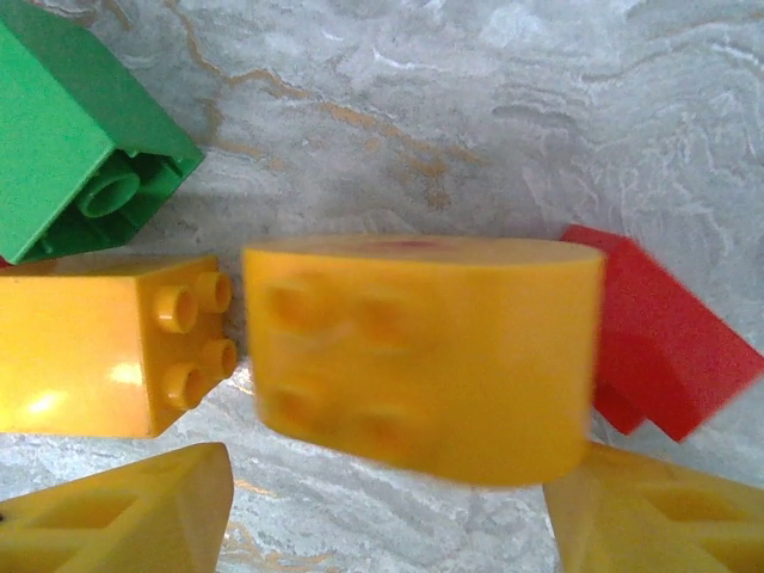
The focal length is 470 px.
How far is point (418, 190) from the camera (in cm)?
10.4
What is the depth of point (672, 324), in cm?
8.2
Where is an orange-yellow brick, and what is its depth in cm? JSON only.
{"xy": [433, 355], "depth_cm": 6.2}
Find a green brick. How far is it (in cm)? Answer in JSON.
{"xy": [93, 155], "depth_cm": 7.8}
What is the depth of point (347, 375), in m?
0.07
